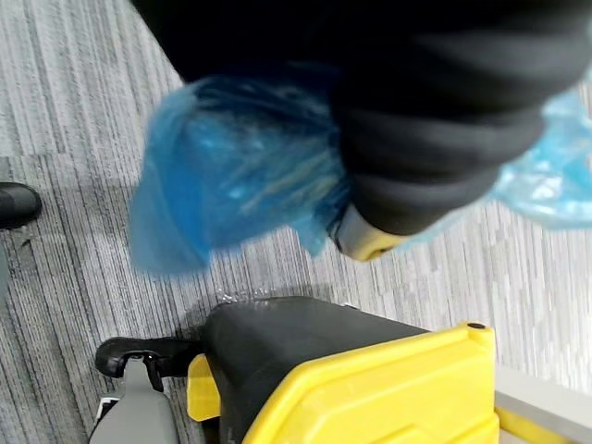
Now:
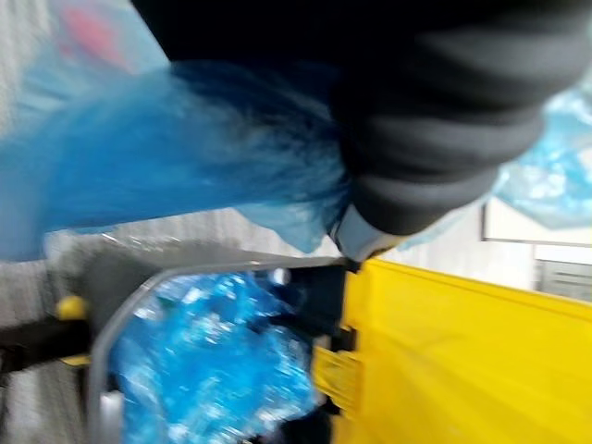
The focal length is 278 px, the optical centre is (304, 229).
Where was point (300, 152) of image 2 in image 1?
moved
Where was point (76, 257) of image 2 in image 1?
[198, 315]
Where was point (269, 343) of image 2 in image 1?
hidden
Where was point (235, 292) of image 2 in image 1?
hidden
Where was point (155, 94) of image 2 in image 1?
moved
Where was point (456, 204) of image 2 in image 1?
on the gripper
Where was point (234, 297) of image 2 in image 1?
hidden
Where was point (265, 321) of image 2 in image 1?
hidden
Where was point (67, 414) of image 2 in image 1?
out of view
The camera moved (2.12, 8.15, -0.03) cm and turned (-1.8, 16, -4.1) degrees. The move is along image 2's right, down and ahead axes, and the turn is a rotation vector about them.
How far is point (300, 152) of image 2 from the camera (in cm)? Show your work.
In image 1: it moved, so can't triangulate
Depth: about 7.3 cm
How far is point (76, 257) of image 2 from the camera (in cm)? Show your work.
In image 1: (198, 315)
Lens distortion: small
Without the rotation = (198, 315) rotated by (1.8, -16, 4.1) degrees = (90, 307)
Parallax in y = 307 - 257 = 50 px
Pixels from centre = 307 - 229 = 78 px
Depth = (focal length * move down - pixels from centre * move ahead) / parallax = (278 * 8.15 - 78 * (-0.03)) / 50 = (2265.7 - (-2.34)) / 50 = 2268.04 / 50 = 45.4 cm
